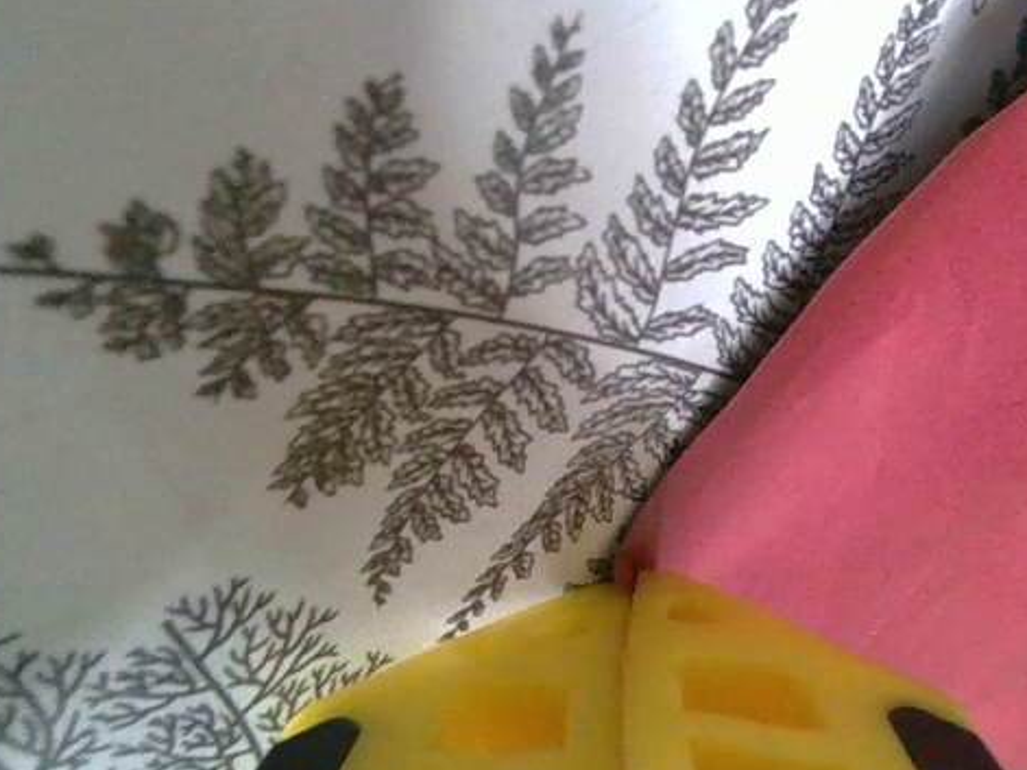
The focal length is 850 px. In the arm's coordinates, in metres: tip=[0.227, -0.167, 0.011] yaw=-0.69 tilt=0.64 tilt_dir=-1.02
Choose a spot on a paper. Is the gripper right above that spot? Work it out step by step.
Paper: pixel (991, 374)
Spot straight below the gripper: (621, 617)
Error right in the image ~ 0.044 m
Error up in the image ~ 0.021 m
Image right, in the arm's axes = (cos(yaw), sin(yaw)) = (cos(-0.69), sin(-0.69)) = (0.771, -0.637)
Image up, in the arm's axes = (-sin(yaw), cos(yaw)) = (0.637, 0.771)
Move = error right * image right + error up * image up = 0.044 * (0.771, -0.637) + 0.021 * (0.637, 0.771) = (0.047, -0.012) m
Goal = tip + move = (0.227, -0.167) + (0.047, -0.012) = (0.274, -0.179) m
Length of the move = sqrt(0.047**2 + (-0.012)**2) = 0.049 m
Lined up (within 0.02 m)? 0.049 >= 0.02, so no
